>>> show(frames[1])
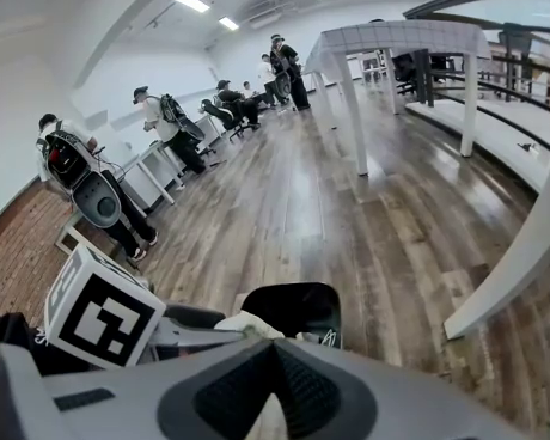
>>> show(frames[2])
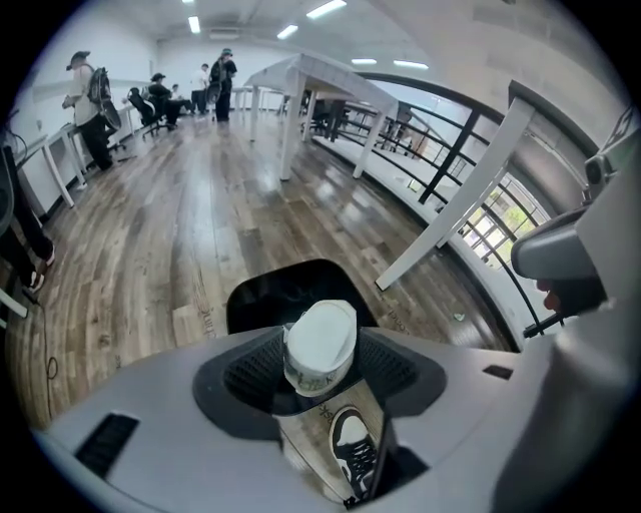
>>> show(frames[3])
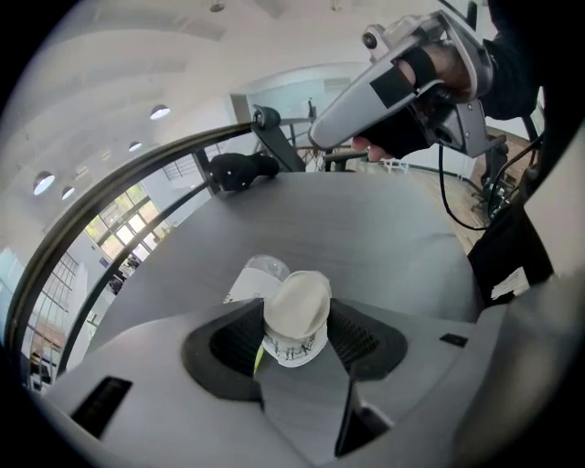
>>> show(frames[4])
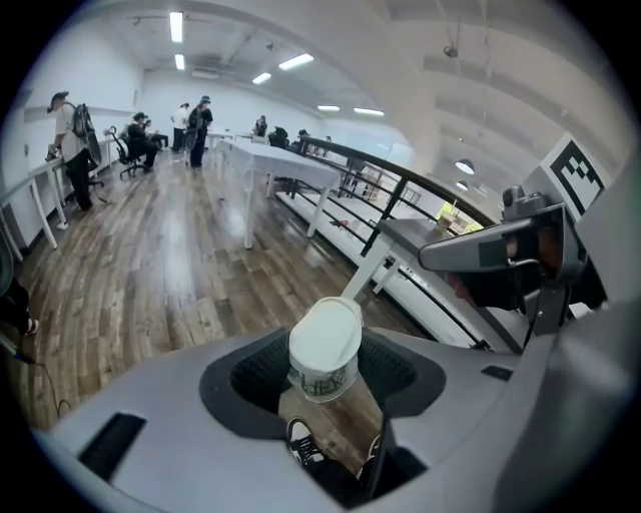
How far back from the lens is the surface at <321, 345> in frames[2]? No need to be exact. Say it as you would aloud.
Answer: Eight centimetres
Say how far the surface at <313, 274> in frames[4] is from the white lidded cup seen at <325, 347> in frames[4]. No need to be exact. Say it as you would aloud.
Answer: One hundred seventeen centimetres
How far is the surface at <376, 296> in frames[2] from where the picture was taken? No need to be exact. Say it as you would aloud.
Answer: Fifty-nine centimetres
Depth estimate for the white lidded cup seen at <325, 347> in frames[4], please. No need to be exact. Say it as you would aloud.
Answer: Eight centimetres
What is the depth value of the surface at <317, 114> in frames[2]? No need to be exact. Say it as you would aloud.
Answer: One hundred ninety-seven centimetres
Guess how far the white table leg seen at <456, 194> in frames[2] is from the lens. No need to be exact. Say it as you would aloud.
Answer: Twenty-nine centimetres
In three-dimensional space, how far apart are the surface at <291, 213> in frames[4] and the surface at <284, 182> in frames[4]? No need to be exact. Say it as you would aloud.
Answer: One hundred twenty-eight centimetres
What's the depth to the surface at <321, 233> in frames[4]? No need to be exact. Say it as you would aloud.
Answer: One hundred seventy-two centimetres
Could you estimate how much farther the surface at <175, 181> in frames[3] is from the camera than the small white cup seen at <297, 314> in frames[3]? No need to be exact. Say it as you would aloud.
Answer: Four hundred sixteen centimetres
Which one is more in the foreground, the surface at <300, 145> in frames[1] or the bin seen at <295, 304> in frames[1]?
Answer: The bin seen at <295, 304> in frames[1]
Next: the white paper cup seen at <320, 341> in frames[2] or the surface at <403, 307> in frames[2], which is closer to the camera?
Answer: The white paper cup seen at <320, 341> in frames[2]
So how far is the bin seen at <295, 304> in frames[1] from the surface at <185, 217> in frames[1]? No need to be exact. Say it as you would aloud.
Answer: One hundred fifty-seven centimetres
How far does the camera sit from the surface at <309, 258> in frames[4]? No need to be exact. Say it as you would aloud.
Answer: One hundred thirty-nine centimetres
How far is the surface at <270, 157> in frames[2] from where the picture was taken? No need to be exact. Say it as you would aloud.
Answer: One hundred twenty centimetres
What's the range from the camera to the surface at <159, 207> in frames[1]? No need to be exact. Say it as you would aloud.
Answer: Two hundred forty-two centimetres
